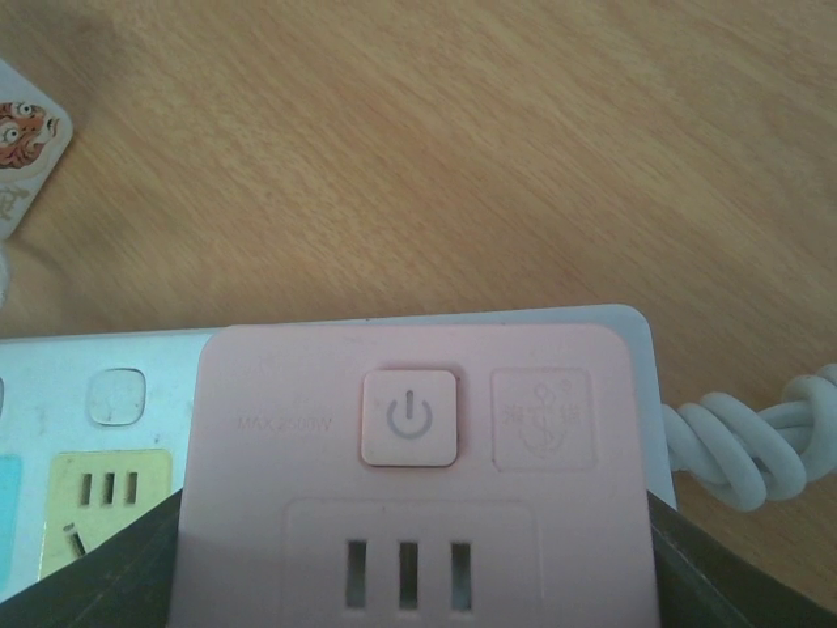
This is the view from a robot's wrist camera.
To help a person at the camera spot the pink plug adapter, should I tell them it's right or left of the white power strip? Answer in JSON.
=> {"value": "right"}
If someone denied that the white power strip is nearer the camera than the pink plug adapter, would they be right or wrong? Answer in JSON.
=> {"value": "right"}
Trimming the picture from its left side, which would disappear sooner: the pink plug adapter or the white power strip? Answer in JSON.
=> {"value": "the white power strip"}
